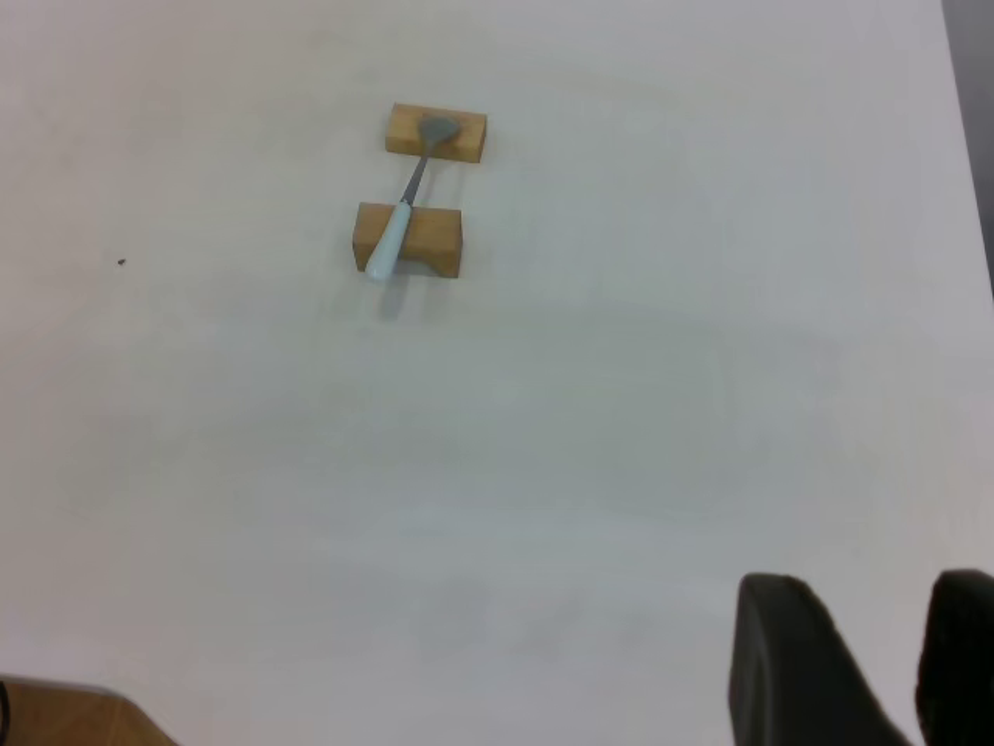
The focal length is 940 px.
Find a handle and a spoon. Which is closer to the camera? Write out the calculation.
Handle: pixel (381, 263), depth ≈ 51.5 cm
Spoon: pixel (437, 131), depth ≈ 57.8 cm
Depths: 51.5 < 57.8
Closer to the camera: handle
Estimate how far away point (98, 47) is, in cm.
61.8
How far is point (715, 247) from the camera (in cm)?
56.3
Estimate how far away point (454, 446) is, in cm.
49.7
